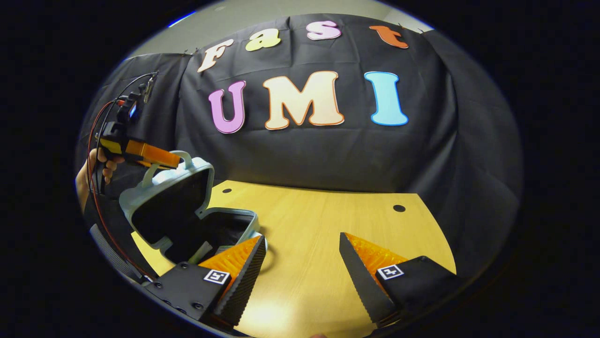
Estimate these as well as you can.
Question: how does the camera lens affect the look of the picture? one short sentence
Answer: it's a fisheye-style view, with curved edges and black corners around a rounded image.

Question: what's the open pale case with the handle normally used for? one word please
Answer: storage

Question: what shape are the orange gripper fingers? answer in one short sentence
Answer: they're wedge-shaped, tapering to a point.

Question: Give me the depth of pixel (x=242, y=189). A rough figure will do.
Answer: 78 cm

